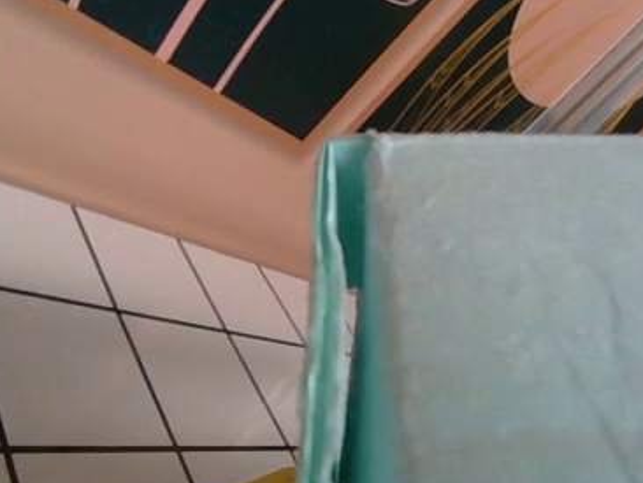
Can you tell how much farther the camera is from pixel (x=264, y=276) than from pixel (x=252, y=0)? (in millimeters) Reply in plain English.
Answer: Just about 148 mm.
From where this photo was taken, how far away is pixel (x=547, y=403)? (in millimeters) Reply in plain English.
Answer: Its depth is about 66 mm.
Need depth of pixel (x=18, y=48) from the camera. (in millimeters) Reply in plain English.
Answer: 420 mm from the camera.
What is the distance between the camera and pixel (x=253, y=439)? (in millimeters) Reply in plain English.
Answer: 429 mm.
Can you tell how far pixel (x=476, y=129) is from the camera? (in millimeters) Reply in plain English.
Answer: Pixel (x=476, y=129) sits about 722 mm away.
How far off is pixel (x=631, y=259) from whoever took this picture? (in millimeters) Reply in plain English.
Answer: I'd say 76 mm.
